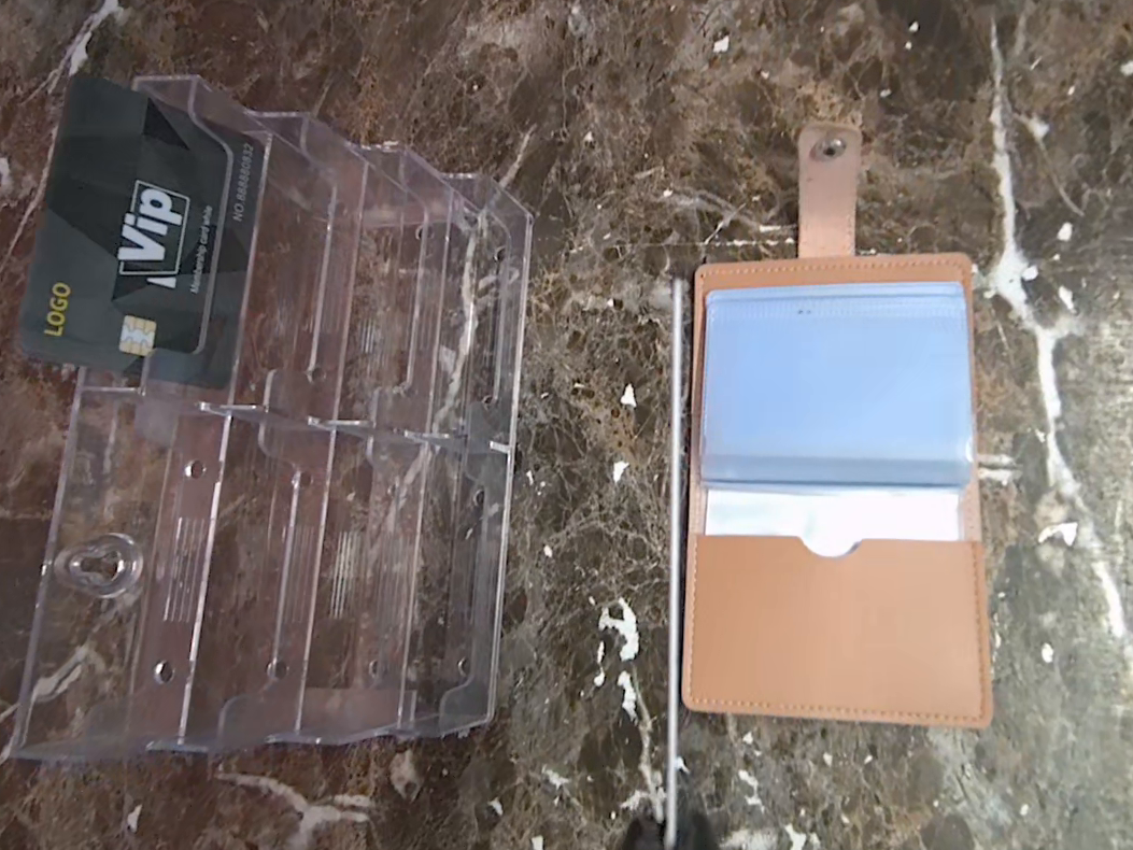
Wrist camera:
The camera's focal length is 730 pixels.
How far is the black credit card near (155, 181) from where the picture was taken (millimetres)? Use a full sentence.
The black credit card near (155, 181) appears at a camera distance of 238 mm.
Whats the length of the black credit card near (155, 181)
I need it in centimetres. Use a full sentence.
Lengthwise, the black credit card near (155, 181) comes in at around 8.6 cm.
